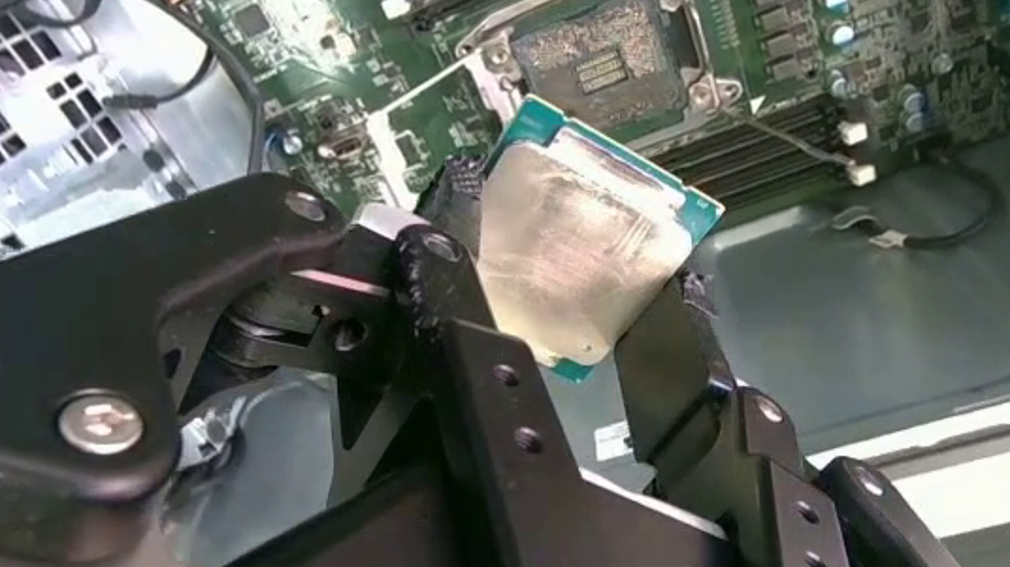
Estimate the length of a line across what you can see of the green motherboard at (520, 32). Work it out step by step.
Actual span ≈ 31.1 cm
Opposite edges: (219, 32), (1003, 32)
Apparent span = 1003 - 219 = 784 px
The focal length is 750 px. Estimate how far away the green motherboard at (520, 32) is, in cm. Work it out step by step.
Distance = focal length × actual span / apparent span = 750 × 31.1 / 784 = 29.8 cm
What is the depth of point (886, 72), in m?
0.301
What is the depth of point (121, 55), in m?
0.320
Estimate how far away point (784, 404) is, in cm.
25.4
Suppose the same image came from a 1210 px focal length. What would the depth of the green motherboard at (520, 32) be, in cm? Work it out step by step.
Distance = focal length × actual span / apparent span = 1210 × 31.1 / 784 = 48.0 cm
